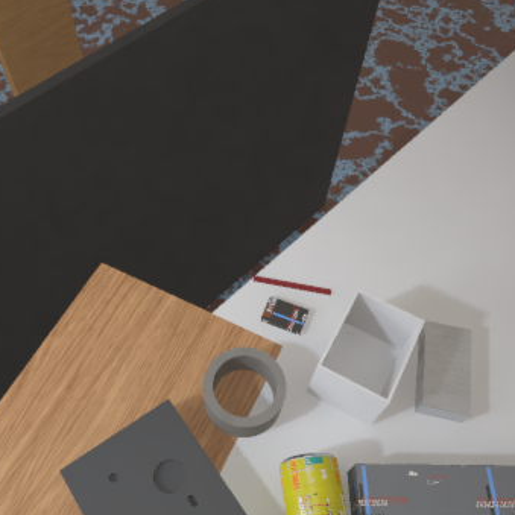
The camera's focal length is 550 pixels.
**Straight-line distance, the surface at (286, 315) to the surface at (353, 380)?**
0.122m

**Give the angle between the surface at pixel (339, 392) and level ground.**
90 degrees

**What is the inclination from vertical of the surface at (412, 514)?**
90 degrees

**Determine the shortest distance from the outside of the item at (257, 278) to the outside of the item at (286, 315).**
0.023m

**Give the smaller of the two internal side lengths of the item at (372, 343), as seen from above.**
0.080m

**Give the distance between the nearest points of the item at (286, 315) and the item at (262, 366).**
0.060m

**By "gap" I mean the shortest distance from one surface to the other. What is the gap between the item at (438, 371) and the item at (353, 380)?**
0.019m

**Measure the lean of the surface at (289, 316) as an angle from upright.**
90 degrees

